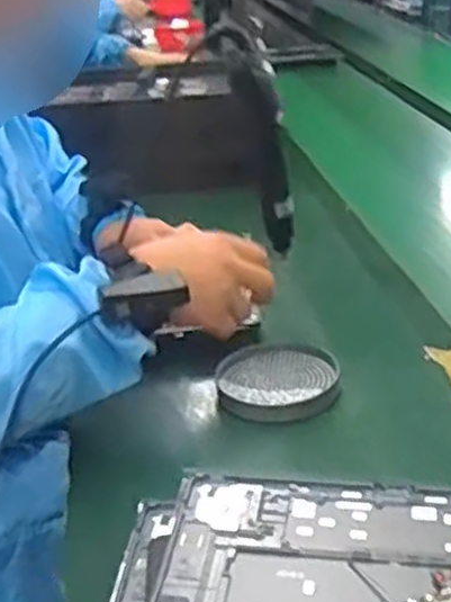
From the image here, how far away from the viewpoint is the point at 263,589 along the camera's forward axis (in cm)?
46.8

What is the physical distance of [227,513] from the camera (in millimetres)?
521

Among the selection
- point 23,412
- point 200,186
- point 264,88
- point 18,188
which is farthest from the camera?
point 200,186

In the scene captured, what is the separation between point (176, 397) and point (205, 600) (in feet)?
1.022

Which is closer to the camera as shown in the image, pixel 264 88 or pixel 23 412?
pixel 23 412

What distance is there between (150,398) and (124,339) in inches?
3.99

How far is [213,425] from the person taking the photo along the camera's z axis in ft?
2.366

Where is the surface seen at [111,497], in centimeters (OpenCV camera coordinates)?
(-9.1, 15.9, 64.9)

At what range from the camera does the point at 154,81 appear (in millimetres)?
1398

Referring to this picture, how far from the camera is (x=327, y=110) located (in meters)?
2.208

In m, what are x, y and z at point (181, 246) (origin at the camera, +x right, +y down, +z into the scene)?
(-0.038, -0.047, 0.737)

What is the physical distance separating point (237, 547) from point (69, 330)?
243 mm

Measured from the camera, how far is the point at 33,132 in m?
1.045

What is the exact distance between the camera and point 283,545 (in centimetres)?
49.6

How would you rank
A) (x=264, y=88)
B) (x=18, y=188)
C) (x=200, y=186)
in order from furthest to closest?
(x=200, y=186), (x=18, y=188), (x=264, y=88)

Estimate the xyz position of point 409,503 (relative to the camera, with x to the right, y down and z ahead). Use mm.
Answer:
(121, 132, 515)

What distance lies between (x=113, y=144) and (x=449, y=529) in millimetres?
873

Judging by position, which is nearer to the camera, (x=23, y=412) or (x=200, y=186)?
(x=23, y=412)

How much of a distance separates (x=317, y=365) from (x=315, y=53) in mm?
1502

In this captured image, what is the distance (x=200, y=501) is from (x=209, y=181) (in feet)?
2.542

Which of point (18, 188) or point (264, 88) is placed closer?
point (264, 88)

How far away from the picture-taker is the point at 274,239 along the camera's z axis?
0.823m

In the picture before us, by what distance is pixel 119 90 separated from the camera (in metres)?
1.426
